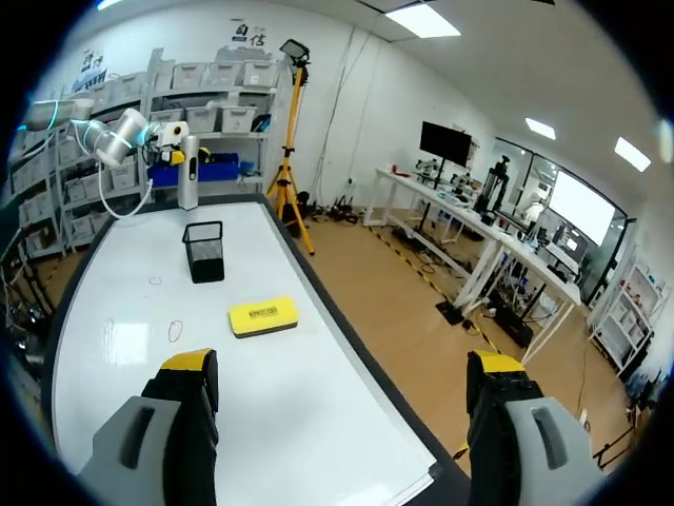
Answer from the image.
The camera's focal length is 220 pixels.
How far away does the spot at pixel column 300, row 234 sit from the point where this was shot? Answer: 2.18 meters
Depth to the spot at pixel column 404, row 82, please. Answer: 2.39 meters
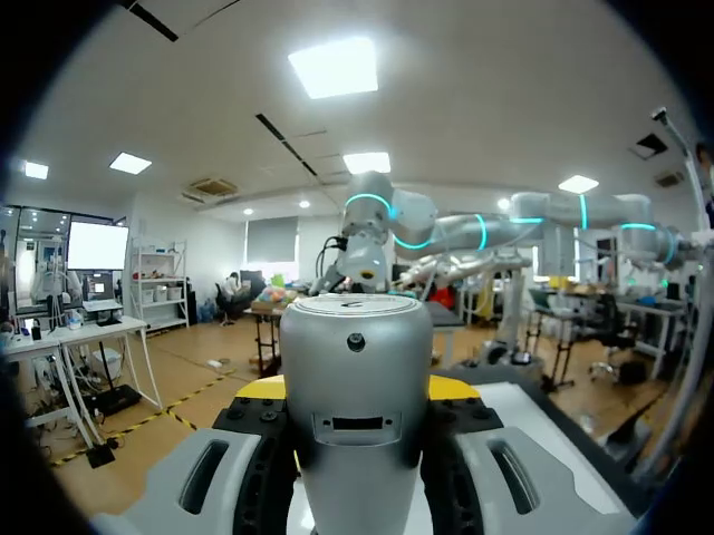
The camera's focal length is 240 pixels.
How far away does the spot at pixel column 211, row 239 sit from the point where this was shot? Answer: 4.67 meters
Depth to the spot at pixel column 346, row 229, please. Answer: 0.46 meters
